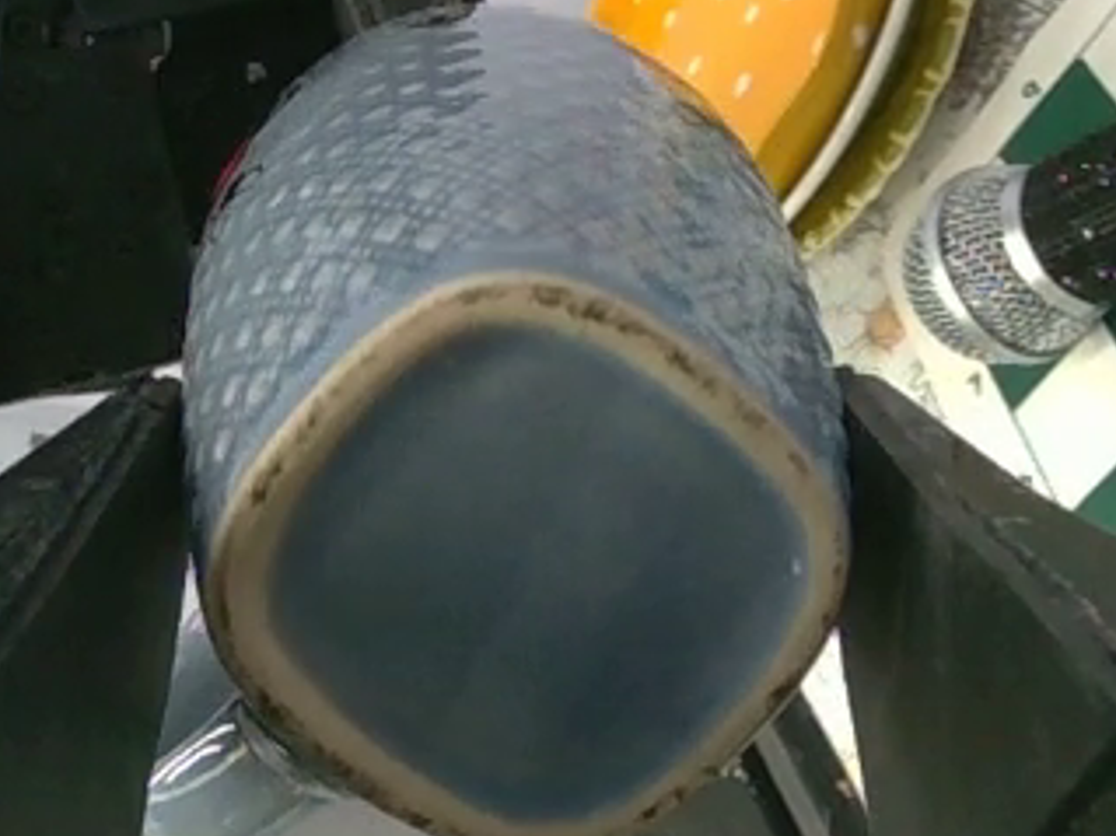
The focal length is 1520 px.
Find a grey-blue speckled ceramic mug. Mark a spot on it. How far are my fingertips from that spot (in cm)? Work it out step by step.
Where the fingertips would meet: pixel (506, 406), depth ≈ 14.9 cm
Grey-blue speckled ceramic mug: pixel (516, 393), depth ≈ 10.6 cm
Forward = object depth − fingertip depth = 10.6 − 14.9 = -4.3 cm
Right of the fingertips ≈ 0.1 cm
Down from the fingertips ≈ -0.6 cm
Straight-line distance = √(forward² + right² + down²) = √((-4.3)² + 0.1² + (-0.6)²) = 4.3 cm
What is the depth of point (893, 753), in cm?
11.7
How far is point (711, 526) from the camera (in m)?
0.110
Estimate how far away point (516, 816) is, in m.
0.116
